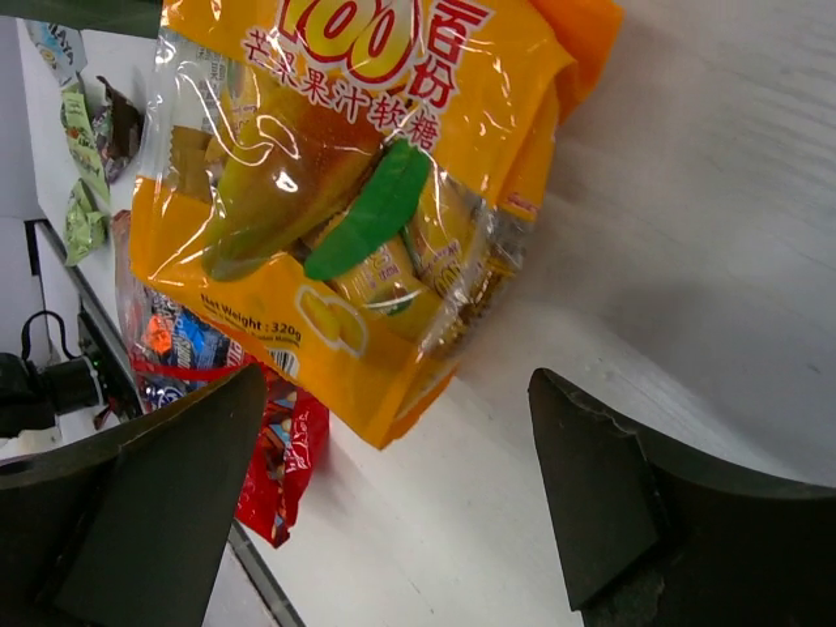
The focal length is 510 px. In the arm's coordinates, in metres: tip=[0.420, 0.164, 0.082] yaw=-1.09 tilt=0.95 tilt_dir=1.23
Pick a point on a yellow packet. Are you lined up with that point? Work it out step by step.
Yellow packet: pixel (367, 325)
Going straight down, the gripper lands at: (419, 370)
Offset right in the picture: about -0.016 m
Offset up in the picture: about 0.012 m
Picture right, in the arm's axes = (cos(yaw), sin(yaw)) = (cos(-1.09), sin(-1.09)) = (0.462, -0.887)
Picture up, in the arm's axes = (-sin(yaw), cos(yaw)) = (0.887, 0.462)
Move = offset right * picture right + offset up * picture up = -0.016 * (0.462, -0.887) + 0.012 * (0.887, 0.462) = (0.003, 0.020) m
New position = tip + move = (0.420, 0.164) + (0.003, 0.020) = (0.423, 0.184) m
Length of the move = sqrt(0.003^2 + 0.020^2) = 0.02022 m
Lined up (within 0.02 m)? 0.02022 >= 0.02, so no
